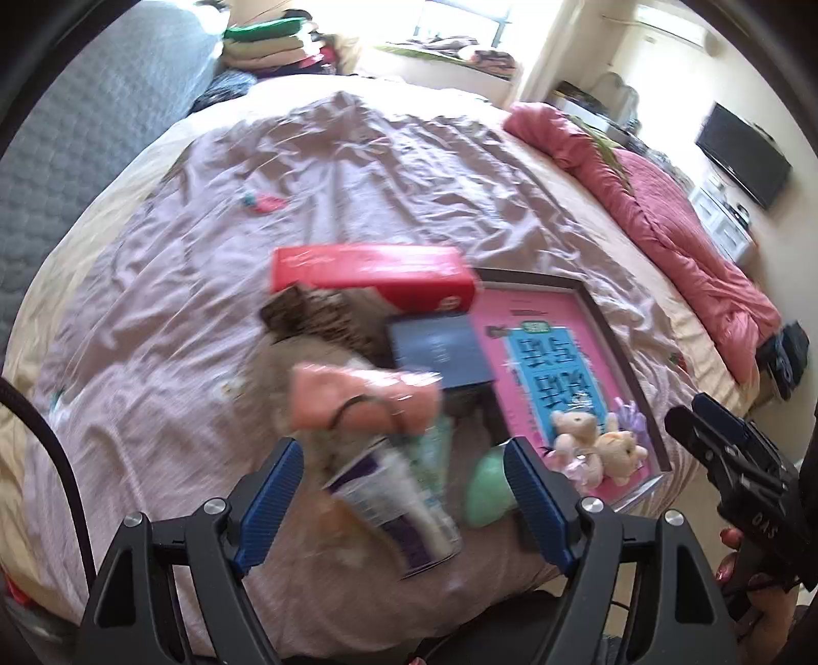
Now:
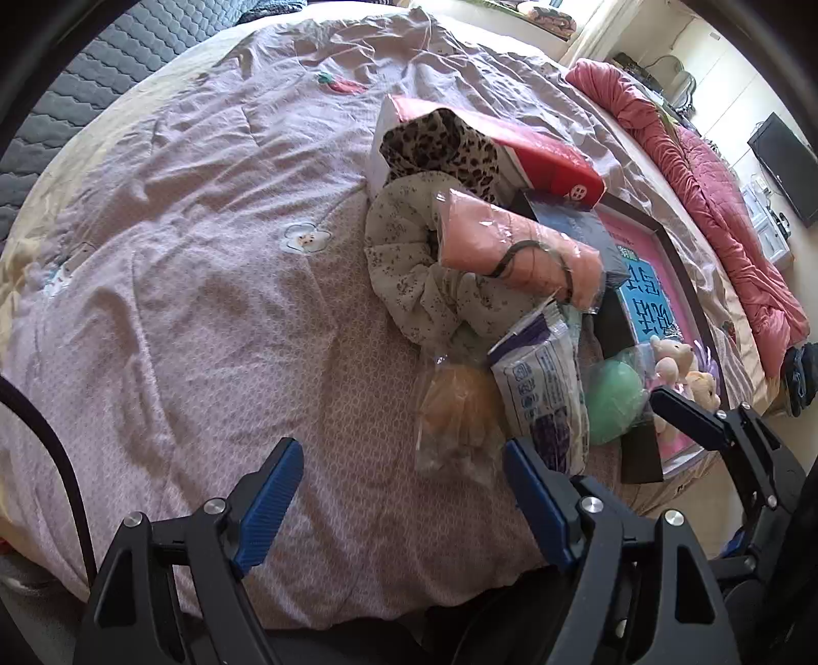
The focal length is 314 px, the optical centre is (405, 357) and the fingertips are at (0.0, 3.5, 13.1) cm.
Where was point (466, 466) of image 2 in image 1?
[338, 554]
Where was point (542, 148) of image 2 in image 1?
[407, 271]
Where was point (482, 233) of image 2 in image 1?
[318, 399]
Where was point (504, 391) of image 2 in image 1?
[348, 508]
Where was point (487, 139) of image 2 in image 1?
[333, 301]
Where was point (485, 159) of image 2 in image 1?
[336, 318]
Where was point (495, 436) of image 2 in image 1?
[354, 535]
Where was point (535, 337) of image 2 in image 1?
[365, 471]
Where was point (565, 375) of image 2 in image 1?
[399, 493]
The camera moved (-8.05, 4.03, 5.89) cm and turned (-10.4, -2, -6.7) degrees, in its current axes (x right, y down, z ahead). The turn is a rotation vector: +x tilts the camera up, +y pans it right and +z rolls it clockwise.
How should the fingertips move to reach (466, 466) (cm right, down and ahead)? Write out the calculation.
Match in image 1: (338, 554)
Lens distortion: too large to triangulate
Estimated depth: about 14.7 cm
Right of the camera: about 3.0 cm
Down from the camera: about 5.4 cm
Offset = (right, down, depth) - fingertips = (3.0, 5.4, 14.7) - (0.0, 3.5, 13.1) = (3.0, 1.9, 1.6) cm
Between the fingers? no
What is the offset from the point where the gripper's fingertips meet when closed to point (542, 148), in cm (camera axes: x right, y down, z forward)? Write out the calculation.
Match in image 1: (407, 271)
Lens distortion: too large to triangulate
Estimated depth: about 17.9 cm
Right of the camera: about 10.1 cm
Down from the camera: about -15.6 cm
Offset = (right, down, depth) - fingertips = (10.1, -15.6, 17.9) - (0.0, 3.5, 13.1) = (10.1, -19.1, 4.8) cm
Between the fingers? no
